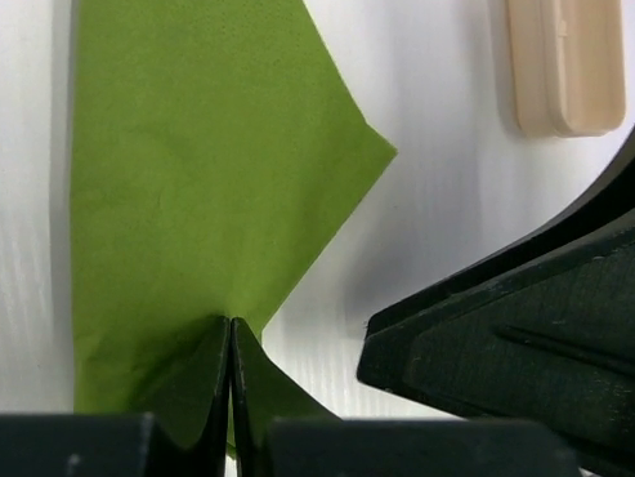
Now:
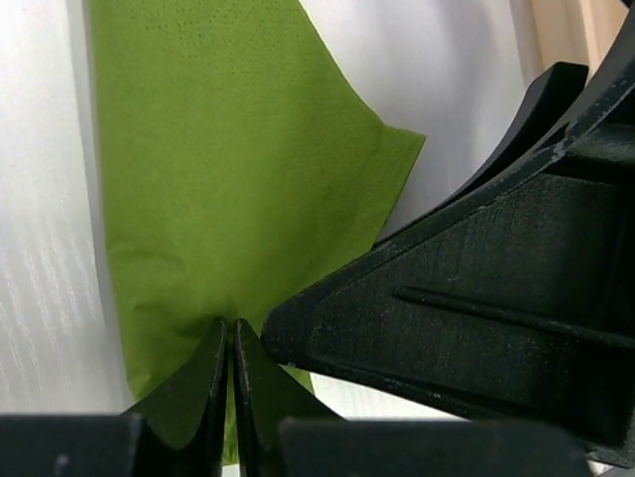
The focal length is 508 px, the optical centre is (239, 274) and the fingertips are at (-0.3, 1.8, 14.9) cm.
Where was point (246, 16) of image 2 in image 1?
out of view
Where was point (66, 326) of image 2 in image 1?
[12, 330]
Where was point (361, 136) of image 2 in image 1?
[343, 129]
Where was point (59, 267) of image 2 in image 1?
[12, 259]
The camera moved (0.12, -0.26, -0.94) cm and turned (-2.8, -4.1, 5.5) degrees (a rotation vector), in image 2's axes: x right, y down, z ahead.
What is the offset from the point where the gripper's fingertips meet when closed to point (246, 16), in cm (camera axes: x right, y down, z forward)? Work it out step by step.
In image 1: out of view, so can't triangulate
Estimated depth ~ 15.6 cm
Right of the camera = (x - centre x) * depth / focal length = (246 - 239) * 15.6 / 508 = 0.2 cm
Down from the camera = (y - centre y) * depth / focal length = (16 - 274) * 15.6 / 508 = -7.9 cm
From the fingertips = (right, down, depth) - fingertips = (0.2, -7.9, 15.6) - (-0.3, 1.8, 14.9) = (0.5, -9.7, 0.7) cm
If I closed now, would that point be between the fingertips? no
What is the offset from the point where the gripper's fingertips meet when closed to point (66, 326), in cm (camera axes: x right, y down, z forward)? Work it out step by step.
In image 1: (12, 330)
Lens distortion: small
Without the rotation = (12, 330) rotated by (2.8, 4.1, -5.5) degrees = (60, 323)
Shift in x = 60 - 66 = -6 px, too small to triangulate
Estimated depth ~ 14.4 cm
Right of the camera = (x - centre x) * depth / focal length = (66 - 239) * 14.4 / 508 = -4.9 cm
Down from the camera = (y - centre y) * depth / focal length = (326 - 274) * 14.4 / 508 = 1.5 cm
From the fingertips = (right, down, depth) - fingertips = (-4.9, 1.5, 14.4) - (-0.3, 1.8, 14.9) = (-4.6, -0.3, -0.5) cm
If I closed now, would that point be between the fingertips? maybe
